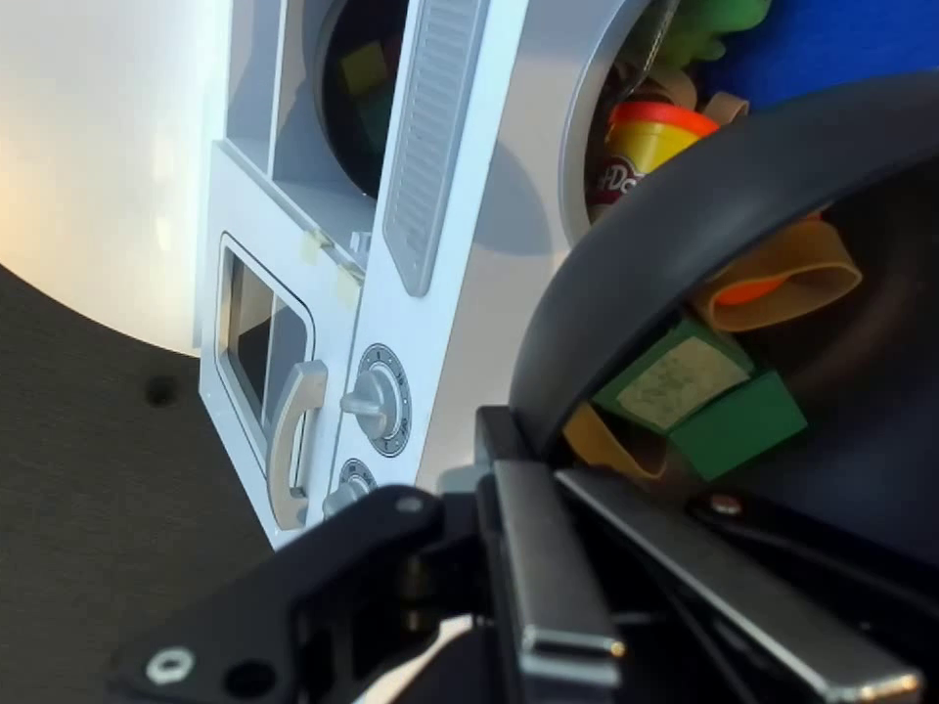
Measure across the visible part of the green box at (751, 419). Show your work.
Real size ≈ 2.9 cm
Edge pixels: (686, 456), (790, 397)
Size in the image = √((790 − 686)² + (456 − 397)²) = 120 px
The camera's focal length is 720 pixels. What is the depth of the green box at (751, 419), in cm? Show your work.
Distance from the camera = focal length × real size / size in the image = 720 × 2.9 / 120 = 17.4 cm
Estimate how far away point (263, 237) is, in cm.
50.3
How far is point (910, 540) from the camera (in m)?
0.201
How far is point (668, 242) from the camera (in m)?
0.125
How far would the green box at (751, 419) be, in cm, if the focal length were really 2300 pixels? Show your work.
Distance from the camera = focal length × real size / size in the image = 2300 × 2.9 / 120 = 55.6 cm
